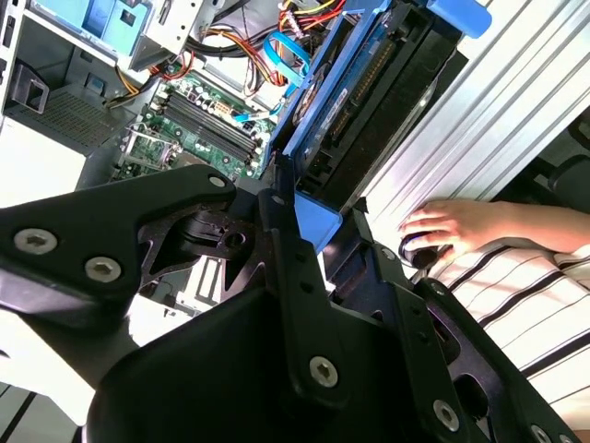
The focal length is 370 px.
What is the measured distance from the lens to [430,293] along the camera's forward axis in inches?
4.62

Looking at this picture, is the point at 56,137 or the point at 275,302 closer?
the point at 275,302

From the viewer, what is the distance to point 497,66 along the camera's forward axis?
478 millimetres

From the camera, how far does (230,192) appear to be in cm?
11.4

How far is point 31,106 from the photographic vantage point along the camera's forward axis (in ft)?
1.141

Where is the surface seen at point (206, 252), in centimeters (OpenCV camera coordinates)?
(-2.7, 1.0, 11.2)

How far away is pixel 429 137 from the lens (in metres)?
0.529

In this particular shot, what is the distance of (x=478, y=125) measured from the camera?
0.519m

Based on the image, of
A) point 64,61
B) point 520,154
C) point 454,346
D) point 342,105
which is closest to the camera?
point 454,346

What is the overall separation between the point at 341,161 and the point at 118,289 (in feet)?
0.309

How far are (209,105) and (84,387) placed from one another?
1.529 feet

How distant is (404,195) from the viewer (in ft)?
1.899

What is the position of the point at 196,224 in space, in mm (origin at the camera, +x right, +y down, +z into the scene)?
(-27, 1, 104)

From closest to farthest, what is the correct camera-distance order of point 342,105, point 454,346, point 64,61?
1. point 454,346
2. point 342,105
3. point 64,61

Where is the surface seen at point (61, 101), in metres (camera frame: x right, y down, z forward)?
(-0.270, -0.138, 0.421)

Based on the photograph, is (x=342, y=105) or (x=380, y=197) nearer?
(x=342, y=105)

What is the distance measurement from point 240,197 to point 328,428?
0.074 m

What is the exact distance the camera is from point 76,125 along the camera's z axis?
40.5 cm

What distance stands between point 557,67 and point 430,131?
0.176 m

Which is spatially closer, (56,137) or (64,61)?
(56,137)

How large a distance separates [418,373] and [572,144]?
1.193m

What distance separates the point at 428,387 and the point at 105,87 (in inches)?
21.02

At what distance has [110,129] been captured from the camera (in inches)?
17.22
